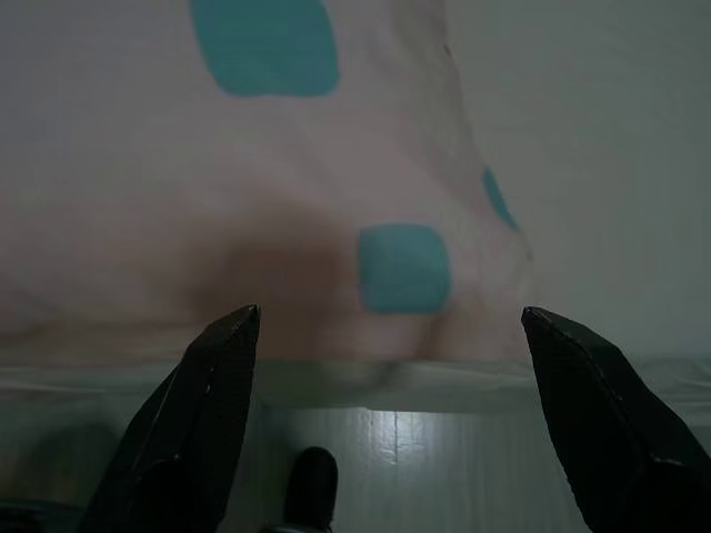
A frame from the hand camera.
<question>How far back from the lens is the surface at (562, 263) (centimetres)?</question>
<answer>roughly 28.8cm</answer>
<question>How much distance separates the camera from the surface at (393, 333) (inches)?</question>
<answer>roughly 7.5in</answer>
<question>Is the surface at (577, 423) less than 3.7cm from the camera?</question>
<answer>no</answer>
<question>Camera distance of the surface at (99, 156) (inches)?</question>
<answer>roughly 5.7in</answer>
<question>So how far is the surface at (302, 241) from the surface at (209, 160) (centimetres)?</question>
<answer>roughly 4.2cm</answer>
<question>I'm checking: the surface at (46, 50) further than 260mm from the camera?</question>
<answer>no</answer>
